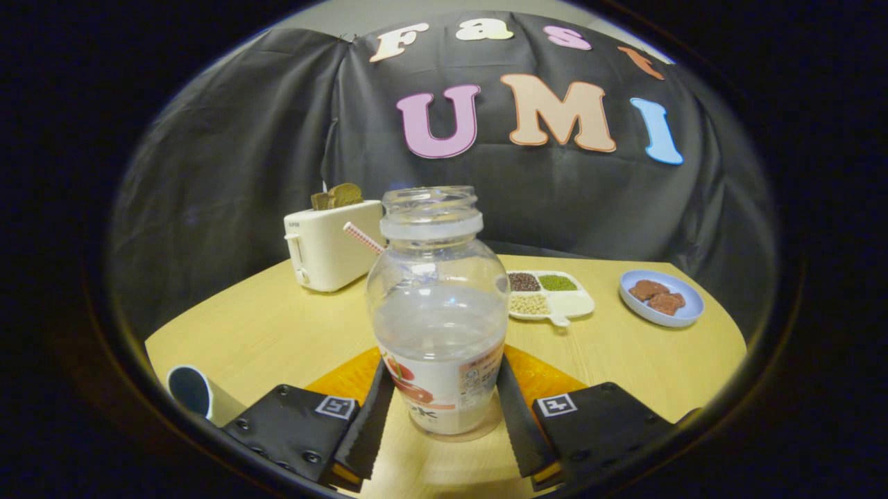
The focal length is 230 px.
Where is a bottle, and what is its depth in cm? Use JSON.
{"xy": [436, 279], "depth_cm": 8.4}
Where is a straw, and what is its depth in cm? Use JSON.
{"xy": [356, 233], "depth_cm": 27.0}
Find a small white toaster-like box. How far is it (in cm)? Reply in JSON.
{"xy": [331, 257], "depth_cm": 36.8}
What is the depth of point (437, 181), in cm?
71.0
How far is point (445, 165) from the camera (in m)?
0.68
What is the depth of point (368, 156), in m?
0.78
